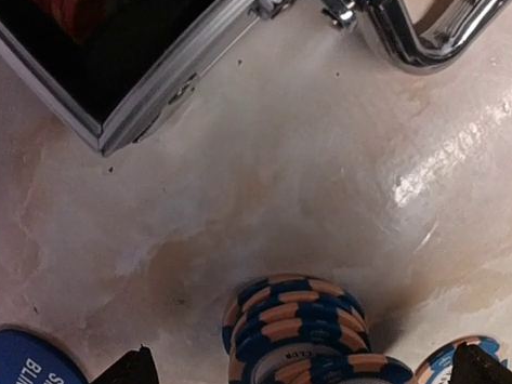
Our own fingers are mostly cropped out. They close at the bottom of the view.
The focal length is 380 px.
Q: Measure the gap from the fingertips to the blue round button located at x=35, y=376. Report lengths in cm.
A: 10.1 centimeters
